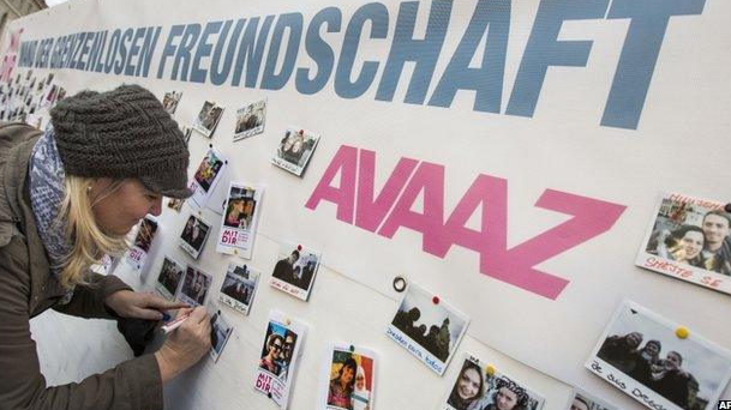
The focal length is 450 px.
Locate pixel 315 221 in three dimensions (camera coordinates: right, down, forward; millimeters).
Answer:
(-103, 33, 920)

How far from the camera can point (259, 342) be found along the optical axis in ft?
3.09

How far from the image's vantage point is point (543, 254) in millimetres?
635

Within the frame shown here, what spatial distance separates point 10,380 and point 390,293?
636mm

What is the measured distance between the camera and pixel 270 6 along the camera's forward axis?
3.84 feet

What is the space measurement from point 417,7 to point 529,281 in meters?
0.54

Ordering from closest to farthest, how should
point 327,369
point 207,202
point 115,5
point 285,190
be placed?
1. point 327,369
2. point 285,190
3. point 207,202
4. point 115,5

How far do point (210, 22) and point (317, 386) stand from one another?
1116mm

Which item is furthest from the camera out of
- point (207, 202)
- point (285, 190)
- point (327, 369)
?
point (207, 202)

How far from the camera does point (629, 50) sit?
2.00ft

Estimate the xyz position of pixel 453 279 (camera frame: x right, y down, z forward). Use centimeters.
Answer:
(14, 12, 71)

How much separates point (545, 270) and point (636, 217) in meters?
0.13

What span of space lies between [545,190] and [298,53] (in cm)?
68

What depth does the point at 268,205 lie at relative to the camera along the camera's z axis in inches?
40.2

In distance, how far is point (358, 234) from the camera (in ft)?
2.76

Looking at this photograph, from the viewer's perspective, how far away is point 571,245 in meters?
0.61

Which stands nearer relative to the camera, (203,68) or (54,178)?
(54,178)

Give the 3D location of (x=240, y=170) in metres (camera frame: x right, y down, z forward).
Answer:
(-0.31, -0.08, 1.11)

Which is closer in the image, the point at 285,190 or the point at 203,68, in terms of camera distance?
the point at 285,190

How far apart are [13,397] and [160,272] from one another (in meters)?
0.54

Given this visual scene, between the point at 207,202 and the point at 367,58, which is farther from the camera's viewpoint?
the point at 207,202

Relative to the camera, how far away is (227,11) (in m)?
1.32

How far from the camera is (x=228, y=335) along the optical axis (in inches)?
39.6
